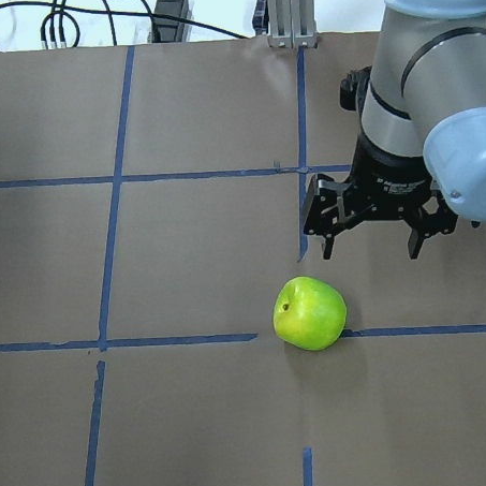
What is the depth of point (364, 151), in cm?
64.1
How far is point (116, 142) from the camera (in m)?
1.02
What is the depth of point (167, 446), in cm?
83.6
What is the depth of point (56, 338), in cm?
90.3
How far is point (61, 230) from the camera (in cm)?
96.2
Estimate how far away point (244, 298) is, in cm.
90.6
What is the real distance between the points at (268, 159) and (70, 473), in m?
0.47
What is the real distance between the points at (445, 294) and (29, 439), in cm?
51.4
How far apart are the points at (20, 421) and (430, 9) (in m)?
0.62
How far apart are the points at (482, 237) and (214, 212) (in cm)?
33.8
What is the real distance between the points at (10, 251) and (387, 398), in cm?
51.1
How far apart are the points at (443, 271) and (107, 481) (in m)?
0.46
